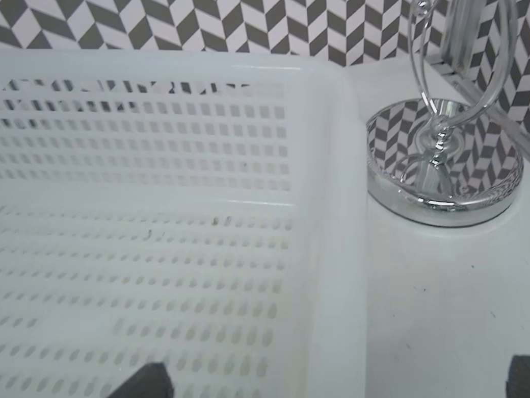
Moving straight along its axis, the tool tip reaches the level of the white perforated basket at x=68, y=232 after 16 cm.
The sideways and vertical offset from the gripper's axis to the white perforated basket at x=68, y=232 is 19 cm left and 7 cm down.
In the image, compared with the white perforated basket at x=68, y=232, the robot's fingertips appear lower.
